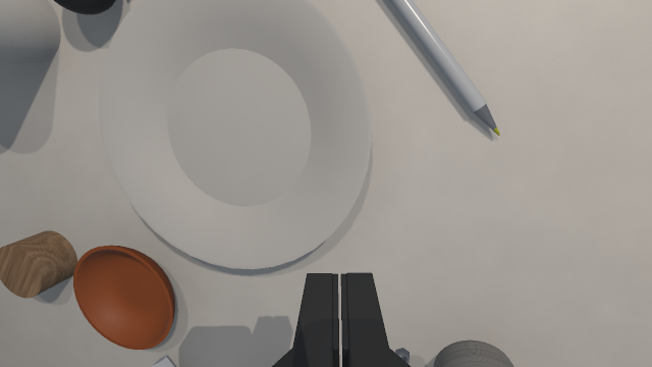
<question>How much farther forward along the gripper's pointing direction is the cylinder than the fingertips, in metres? No need to be exact. Tell me briefly.</question>
<answer>Approximately 0.11 metres.</answer>
<question>What's the approach distance from the fingertips to the point at x=43, y=361, in metres? No need to be exact. Tell me briefly.</question>
<answer>Estimated 0.10 metres.</answer>
<question>What lateral offset separates the nut from the gripper's fingertips, in metres? No need to be exact. Answer in a sentence.</question>
<answer>My estimate is 0.05 metres right.</answer>
<question>Let me know if the bowl at pixel x=124, y=296 or the point at x=292, y=206 is nearer to the fingertips. Answer in a sentence.</question>
<answer>I'd say the point at x=292, y=206.</answer>
<question>How far past the fingertips, in the pointing direction, is the nut, in metres? No need to be exact. Tell me briefly.</question>
<answer>About 0.06 metres.</answer>
